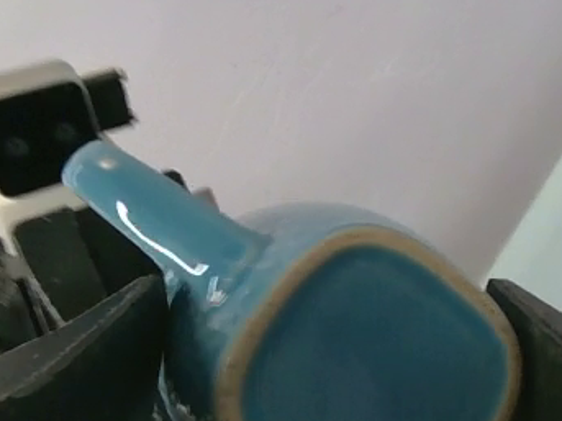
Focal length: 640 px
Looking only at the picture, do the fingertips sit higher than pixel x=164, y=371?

yes

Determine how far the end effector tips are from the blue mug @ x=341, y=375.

1.6 in

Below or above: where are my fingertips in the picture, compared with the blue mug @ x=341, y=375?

above

